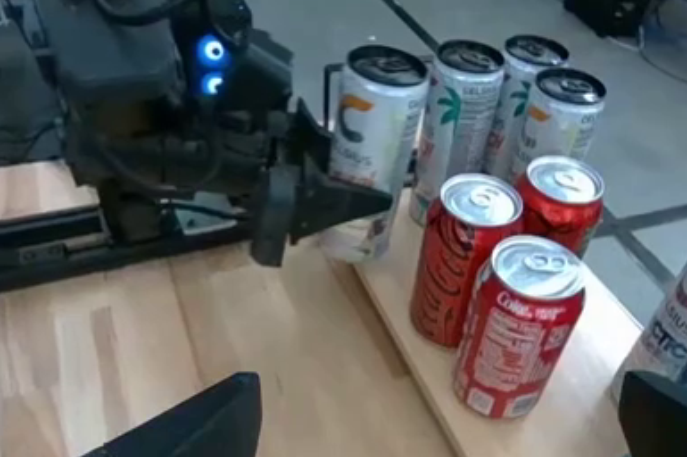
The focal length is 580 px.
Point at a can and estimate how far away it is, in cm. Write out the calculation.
Pixel: (529, 300)
Opposite edges: (472, 306), (562, 349)
Size in pixels = sqrt((562 - 472)^2 + (349 - 306)^2) = 100 px
Physical size ≈ 6.0 cm
Distance from the camera = focal length * physical size / size in pixels = 580 * 6.0 / 100 = 34.8 cm
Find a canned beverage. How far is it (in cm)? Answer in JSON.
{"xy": [477, 211], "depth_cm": 37.0}
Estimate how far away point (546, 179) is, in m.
0.403
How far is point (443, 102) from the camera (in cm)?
45.2
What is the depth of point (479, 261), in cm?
37.5
